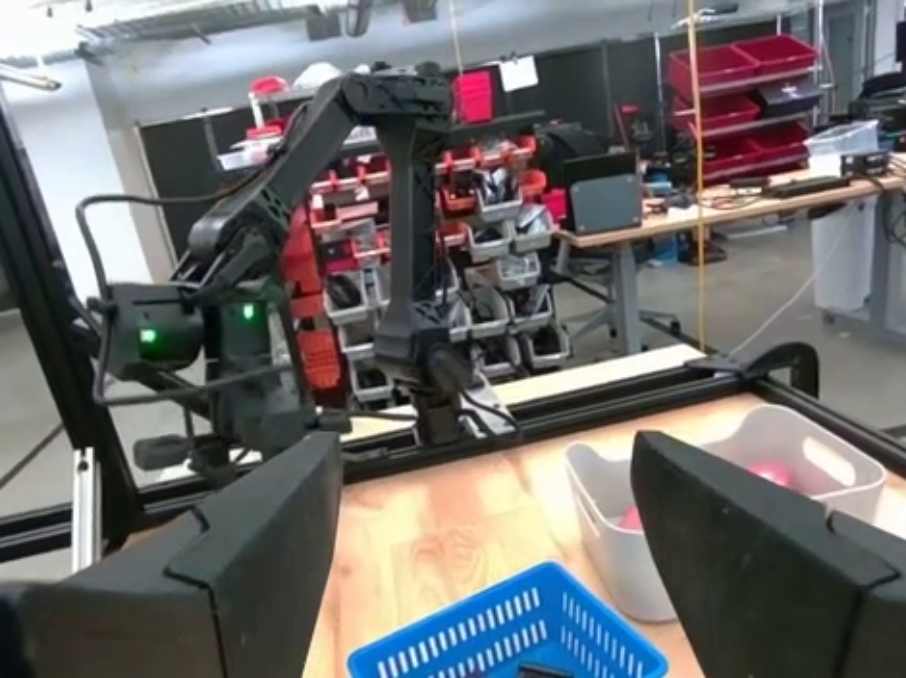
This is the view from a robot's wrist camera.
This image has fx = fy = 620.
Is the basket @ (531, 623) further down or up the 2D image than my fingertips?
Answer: The basket @ (531, 623) is further down in the 2D image.
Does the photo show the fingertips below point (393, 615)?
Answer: No.
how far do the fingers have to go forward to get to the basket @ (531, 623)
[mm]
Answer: 231 millimeters.
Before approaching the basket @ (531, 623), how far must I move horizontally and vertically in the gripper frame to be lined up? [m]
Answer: Go 0.061 meters to the right and 0.266 meters down.
